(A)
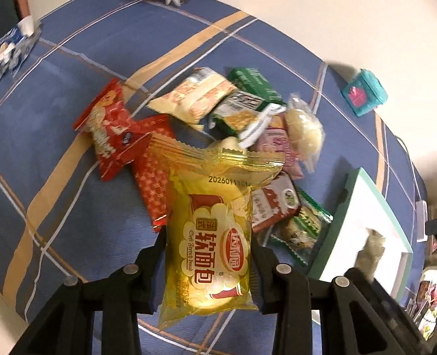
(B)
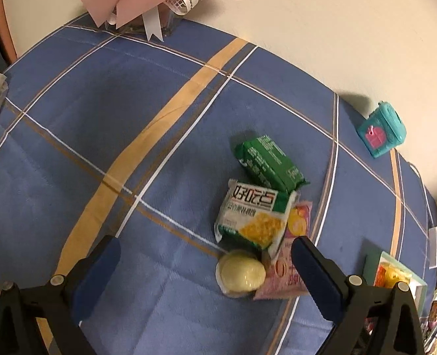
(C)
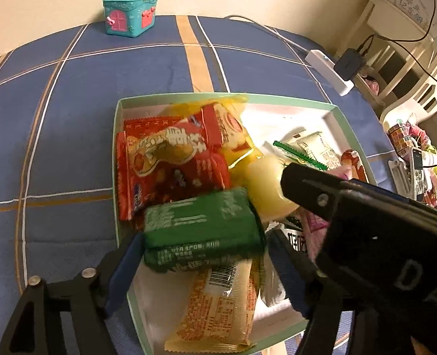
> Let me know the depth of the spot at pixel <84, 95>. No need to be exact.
19 centimeters
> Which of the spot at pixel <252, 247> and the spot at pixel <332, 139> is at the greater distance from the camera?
the spot at pixel <332, 139>
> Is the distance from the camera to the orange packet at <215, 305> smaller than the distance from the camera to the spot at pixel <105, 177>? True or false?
true
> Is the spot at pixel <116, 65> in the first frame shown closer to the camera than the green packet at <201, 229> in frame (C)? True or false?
false
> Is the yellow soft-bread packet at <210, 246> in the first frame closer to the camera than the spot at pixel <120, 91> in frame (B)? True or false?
true
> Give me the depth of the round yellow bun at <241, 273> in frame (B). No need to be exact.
15 centimeters
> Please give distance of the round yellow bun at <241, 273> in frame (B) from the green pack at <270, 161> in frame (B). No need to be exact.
12 centimeters
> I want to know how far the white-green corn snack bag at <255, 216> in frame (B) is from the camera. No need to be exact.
17 centimeters
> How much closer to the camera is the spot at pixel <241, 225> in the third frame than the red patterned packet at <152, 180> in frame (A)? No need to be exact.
8 centimeters
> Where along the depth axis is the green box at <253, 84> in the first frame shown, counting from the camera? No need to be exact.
24 centimeters
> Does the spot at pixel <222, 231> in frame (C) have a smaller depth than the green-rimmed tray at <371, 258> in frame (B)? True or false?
true
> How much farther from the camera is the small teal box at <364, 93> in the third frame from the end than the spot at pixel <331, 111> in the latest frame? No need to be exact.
5 centimeters
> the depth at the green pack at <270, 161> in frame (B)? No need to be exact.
21 centimeters
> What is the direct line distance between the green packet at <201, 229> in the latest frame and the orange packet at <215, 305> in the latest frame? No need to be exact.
5 centimeters
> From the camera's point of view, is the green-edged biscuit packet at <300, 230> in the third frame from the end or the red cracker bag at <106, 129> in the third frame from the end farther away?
the green-edged biscuit packet
